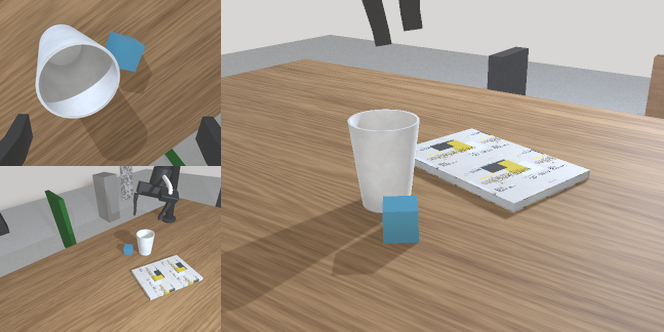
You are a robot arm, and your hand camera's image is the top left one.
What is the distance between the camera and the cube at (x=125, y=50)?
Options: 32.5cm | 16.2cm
32.5cm

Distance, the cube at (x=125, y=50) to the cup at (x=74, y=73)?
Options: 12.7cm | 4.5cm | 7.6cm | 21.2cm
7.6cm

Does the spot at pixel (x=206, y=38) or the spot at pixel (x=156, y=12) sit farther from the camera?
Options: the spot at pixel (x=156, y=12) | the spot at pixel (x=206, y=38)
the spot at pixel (x=206, y=38)

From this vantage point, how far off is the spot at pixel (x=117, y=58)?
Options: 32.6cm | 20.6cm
32.6cm

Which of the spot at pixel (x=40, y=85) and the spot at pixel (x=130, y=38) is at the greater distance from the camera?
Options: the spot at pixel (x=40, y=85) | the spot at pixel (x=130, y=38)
the spot at pixel (x=130, y=38)

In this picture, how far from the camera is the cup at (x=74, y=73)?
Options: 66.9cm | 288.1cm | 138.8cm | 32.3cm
32.3cm

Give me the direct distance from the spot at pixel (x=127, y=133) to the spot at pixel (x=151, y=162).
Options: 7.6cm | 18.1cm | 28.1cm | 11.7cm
11.7cm

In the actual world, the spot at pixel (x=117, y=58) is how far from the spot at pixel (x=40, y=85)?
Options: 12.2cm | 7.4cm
12.2cm

